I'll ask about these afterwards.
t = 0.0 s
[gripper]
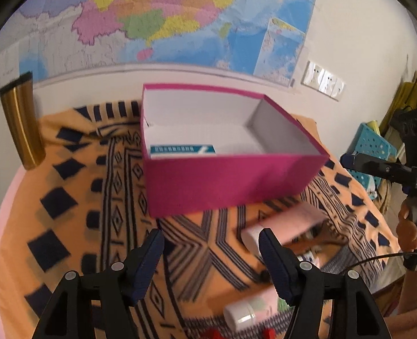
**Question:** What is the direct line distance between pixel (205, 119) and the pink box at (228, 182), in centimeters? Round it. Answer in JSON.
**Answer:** {"estimate_cm": 23}

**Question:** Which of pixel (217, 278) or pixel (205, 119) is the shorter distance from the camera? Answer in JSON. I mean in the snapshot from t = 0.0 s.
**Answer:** {"estimate": "pixel (217, 278)"}

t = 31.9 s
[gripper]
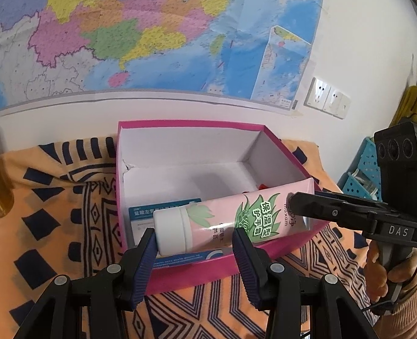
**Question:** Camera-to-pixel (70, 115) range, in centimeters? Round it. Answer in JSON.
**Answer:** {"estimate_cm": 26}

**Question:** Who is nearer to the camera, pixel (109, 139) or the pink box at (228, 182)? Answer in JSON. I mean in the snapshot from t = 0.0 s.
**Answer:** {"estimate": "pink box at (228, 182)"}

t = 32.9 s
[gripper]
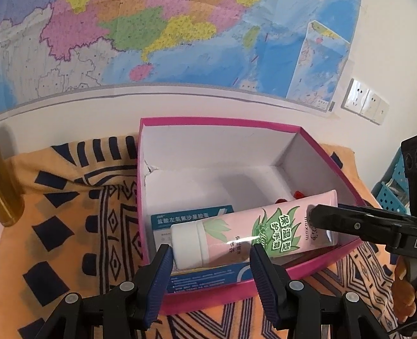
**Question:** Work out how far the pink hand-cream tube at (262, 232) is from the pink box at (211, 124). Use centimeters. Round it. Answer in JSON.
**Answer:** {"estimate_cm": 20}

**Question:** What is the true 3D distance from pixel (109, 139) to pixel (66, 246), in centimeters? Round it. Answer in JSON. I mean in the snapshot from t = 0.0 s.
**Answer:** {"estimate_cm": 24}

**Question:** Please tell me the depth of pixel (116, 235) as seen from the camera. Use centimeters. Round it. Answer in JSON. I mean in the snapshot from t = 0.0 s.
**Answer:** {"estimate_cm": 18}

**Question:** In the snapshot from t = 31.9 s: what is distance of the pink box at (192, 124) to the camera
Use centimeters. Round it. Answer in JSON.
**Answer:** {"estimate_cm": 32}

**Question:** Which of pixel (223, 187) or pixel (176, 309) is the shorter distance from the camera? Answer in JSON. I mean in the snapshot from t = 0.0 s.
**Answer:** {"estimate": "pixel (176, 309)"}

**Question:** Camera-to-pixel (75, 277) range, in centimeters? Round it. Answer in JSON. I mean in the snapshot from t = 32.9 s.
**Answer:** {"estimate_cm": 17}

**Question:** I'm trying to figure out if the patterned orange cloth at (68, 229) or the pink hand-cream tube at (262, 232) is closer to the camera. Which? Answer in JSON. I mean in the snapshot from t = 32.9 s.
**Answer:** {"estimate": "pink hand-cream tube"}

